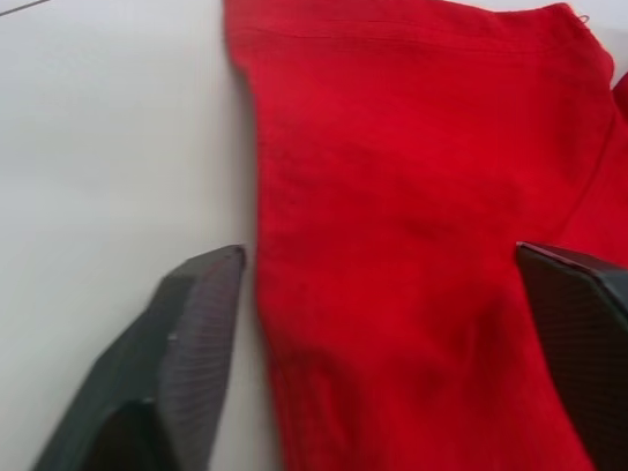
> Report the point-to-point distance between the spot at pixel <113, 358> and the spot at pixel <223, 14>. (in centimeters) Just the number.
10.9
> Report the point-to-point distance between the spot at pixel <583, 196> and the spot at pixel <475, 77>. (in centimeters) Just the number.
4.9
> Report the point-to-point distance between the spot at pixel <402, 147> and the spot at pixel <545, 282>. (in centimeters) Just the number.
5.1
